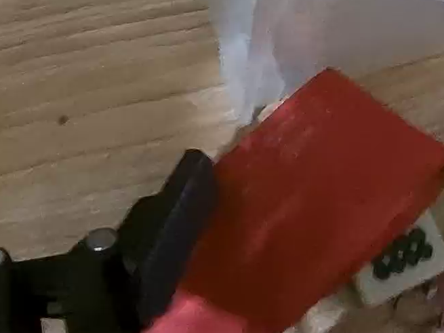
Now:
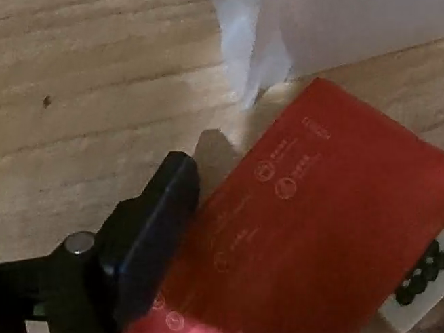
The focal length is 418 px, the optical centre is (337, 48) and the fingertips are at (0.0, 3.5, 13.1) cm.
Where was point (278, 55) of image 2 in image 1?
[272, 77]
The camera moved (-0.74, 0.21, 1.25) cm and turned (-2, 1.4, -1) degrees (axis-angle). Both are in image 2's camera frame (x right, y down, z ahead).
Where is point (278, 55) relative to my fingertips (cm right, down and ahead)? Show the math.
Match in image 1: (272, 77)
Lens distortion: small
With the camera's turn undone = (272, 77) rotated by (2, -1.4, 1) degrees = (261, 61)
Parallax in x = 261 - 278 = -17 px
Pixels from centre = 261 - 337 = -76 px
Depth = (focal length * move right - pixels from centre * move ahead) / parallax = (418 * (-0.74) - (-76) * 1.25) / (-17) = (-309.32 - (-95)) / (-17) = -214.32 / (-17) = 12.6 cm
Right of the camera = (x - centre x) * depth / focal length = (278 - 337) * 12.6 / 418 = -1.8 cm
Down from the camera = (y - centre y) * depth / focal length = (55 - 48) * 12.6 / 418 = 0.2 cm
From the fingertips = (right, down, depth) - fingertips = (-1.8, 0.2, 12.6) - (0.0, 3.5, 13.1) = (-1.8, -3.3, -0.5) cm
Between the fingers? no
